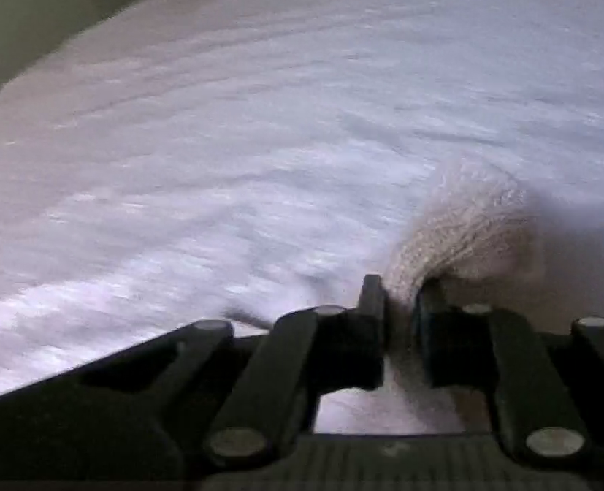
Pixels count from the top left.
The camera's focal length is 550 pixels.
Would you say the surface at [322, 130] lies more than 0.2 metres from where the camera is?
Yes.
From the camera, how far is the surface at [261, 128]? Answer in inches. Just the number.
16.5
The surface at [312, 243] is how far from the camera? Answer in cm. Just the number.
29.7
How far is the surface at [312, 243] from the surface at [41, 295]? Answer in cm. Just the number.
17.7
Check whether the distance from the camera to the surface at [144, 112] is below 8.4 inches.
No.
